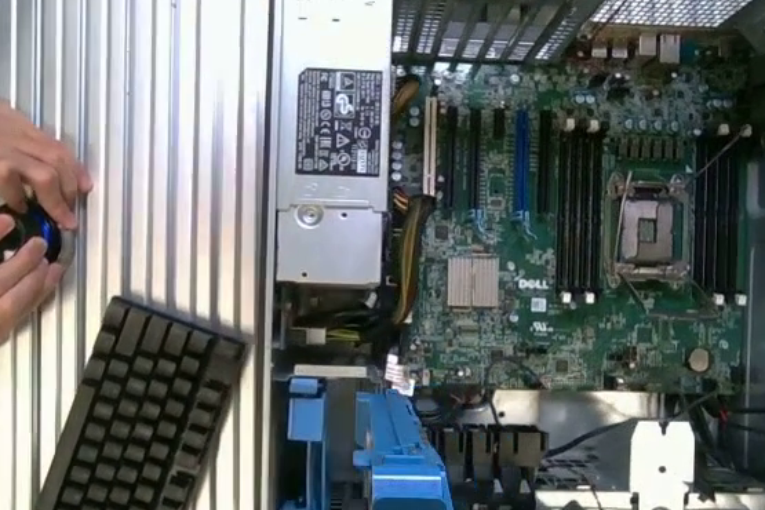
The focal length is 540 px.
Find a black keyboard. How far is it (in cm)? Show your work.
Location: (160, 376)
Opposite edges: (53, 461), (185, 509)
Apparent size = √((185 - 53)² + (509 - 461)²) = 140 px
True size ≈ 11.9 cm
Distance from the camera = focal length × true size / apparent size = 540 × 11.9 / 140 = 45.9 cm
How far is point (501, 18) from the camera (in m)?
0.41
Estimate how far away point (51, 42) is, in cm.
48.7
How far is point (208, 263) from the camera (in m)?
0.49
